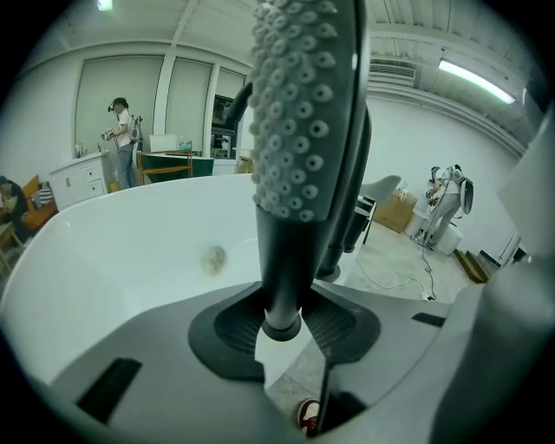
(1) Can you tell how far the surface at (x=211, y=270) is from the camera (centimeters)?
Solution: 60.5
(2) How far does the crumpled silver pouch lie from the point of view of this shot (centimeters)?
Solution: not found
